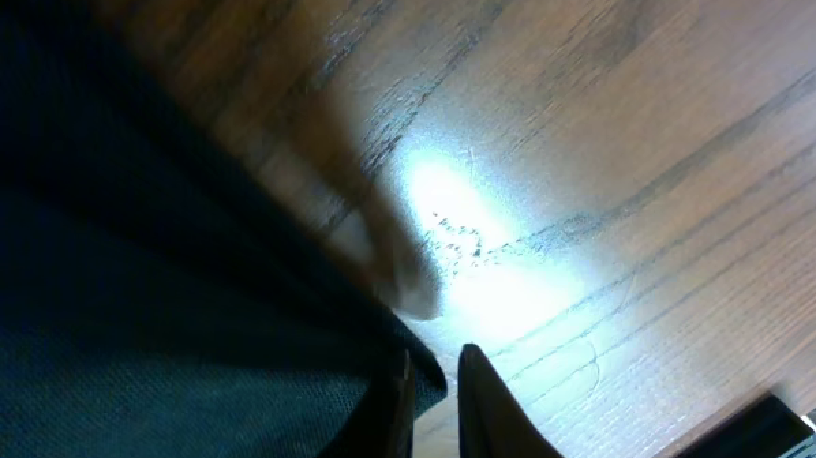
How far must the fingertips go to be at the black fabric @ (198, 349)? Approximately 47 mm
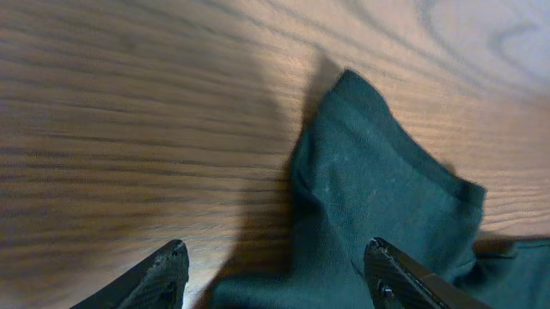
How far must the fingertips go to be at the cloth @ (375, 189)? Approximately 98 mm
